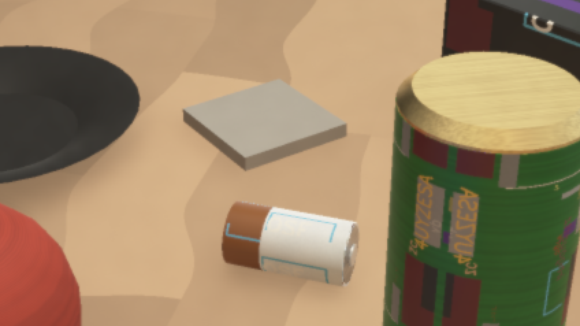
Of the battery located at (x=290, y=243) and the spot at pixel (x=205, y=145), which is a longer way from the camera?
spot at pixel (x=205, y=145)
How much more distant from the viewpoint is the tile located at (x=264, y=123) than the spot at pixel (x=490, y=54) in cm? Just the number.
22.6
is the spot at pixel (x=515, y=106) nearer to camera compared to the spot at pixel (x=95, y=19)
Yes
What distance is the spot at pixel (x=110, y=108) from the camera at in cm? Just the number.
55.2
